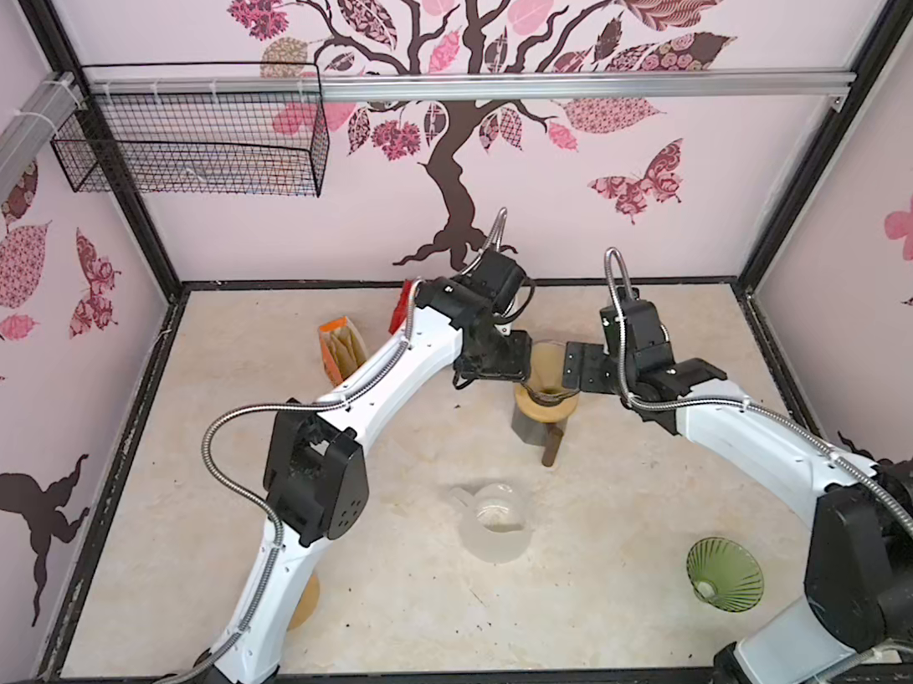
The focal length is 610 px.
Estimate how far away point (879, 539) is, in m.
0.454
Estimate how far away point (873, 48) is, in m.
0.891
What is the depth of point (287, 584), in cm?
61.3
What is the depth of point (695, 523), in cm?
92.1
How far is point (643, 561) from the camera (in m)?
0.884
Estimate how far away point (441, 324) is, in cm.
65.5
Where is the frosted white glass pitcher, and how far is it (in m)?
(495, 524), 0.916 m
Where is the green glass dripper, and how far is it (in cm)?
(723, 574), 84.4 cm
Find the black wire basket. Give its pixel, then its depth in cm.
(264, 120), 95.4 cm
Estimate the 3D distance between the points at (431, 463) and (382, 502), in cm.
10.0
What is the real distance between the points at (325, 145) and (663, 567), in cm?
82.9
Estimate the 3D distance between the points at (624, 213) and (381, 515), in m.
0.727
